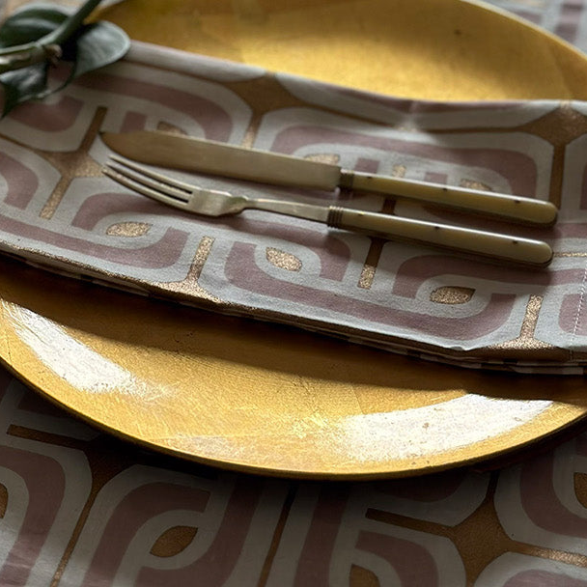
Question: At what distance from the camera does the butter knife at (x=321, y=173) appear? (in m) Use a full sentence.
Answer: The estimated depth of the butter knife at (x=321, y=173) from the camera is 0.944 m.

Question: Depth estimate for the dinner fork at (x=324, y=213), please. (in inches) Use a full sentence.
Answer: From the viewpoint of this photo, the dinner fork at (x=324, y=213) is 36.5 in away.

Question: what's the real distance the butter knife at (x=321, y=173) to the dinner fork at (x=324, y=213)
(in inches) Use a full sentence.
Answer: The 3D distance between the butter knife at (x=321, y=173) and the dinner fork at (x=324, y=213) comes to 0.9 in.

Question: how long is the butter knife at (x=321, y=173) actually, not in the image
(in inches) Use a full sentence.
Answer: Tip to tip, the butter knife at (x=321, y=173) measures about 7.3 in.

